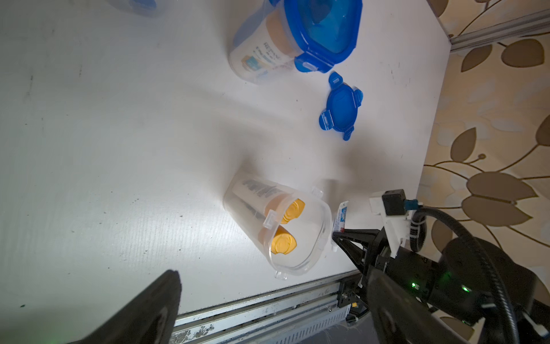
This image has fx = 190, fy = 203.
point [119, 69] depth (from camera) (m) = 0.20
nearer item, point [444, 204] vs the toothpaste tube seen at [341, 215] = toothpaste tube seen at [341, 215]
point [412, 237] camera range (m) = 0.29
